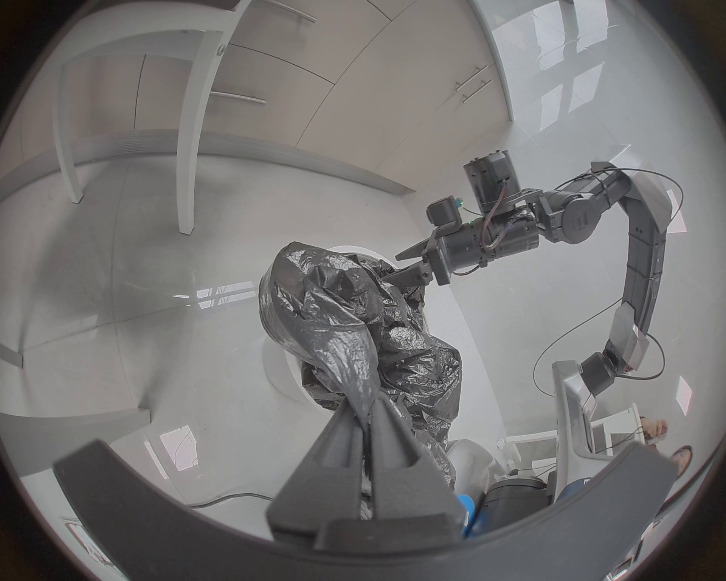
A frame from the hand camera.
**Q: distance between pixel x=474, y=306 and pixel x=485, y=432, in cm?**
66.3 cm

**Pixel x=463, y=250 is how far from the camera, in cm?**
22.4 cm

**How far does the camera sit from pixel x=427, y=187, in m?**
1.022 m

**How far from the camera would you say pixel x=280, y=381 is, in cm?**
34.7 cm

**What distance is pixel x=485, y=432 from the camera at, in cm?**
75.3 cm

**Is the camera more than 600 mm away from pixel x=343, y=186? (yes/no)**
yes

